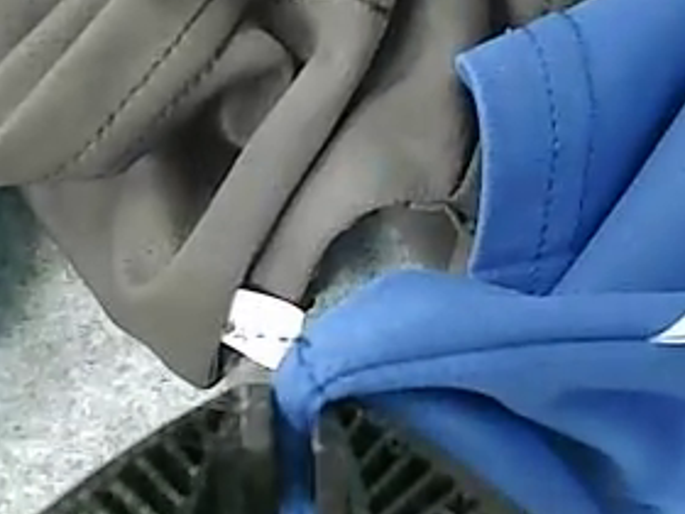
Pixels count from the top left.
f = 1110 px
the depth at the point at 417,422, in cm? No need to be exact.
13 centimeters
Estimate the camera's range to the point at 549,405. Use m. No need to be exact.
0.14 meters
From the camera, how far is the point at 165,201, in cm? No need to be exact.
18 centimeters
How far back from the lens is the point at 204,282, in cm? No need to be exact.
18 centimeters
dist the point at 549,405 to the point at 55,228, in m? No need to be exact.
0.09 meters
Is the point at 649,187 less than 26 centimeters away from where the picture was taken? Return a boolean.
True
